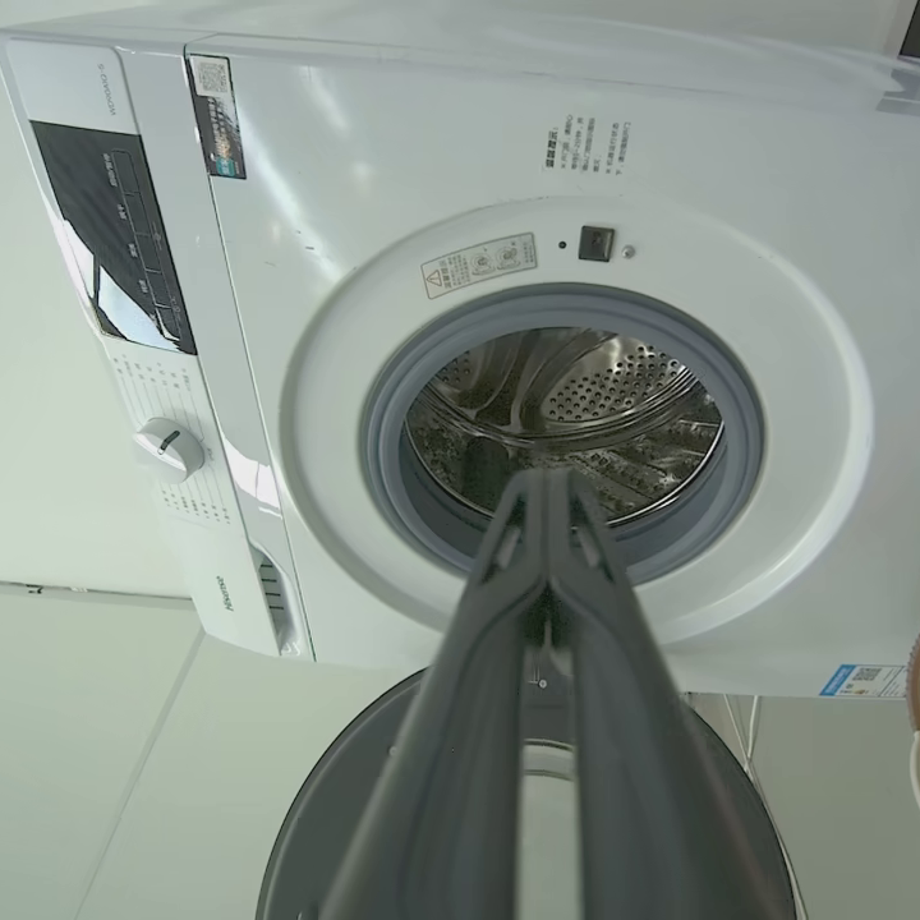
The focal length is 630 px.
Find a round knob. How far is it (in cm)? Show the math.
Position in the image: (170, 455)
Edges: (144, 426), (191, 473)
Span in the image = sqrt((191 - 144)^2 + (473 - 426)^2) = 66 px
True span: about 5.2 cm
Distance from the camera = focal length * true span / span in the image = 630 * 5.2 / 66 = 49.6 cm
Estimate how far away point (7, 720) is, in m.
1.21
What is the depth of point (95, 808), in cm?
109.7
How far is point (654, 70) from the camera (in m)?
0.37
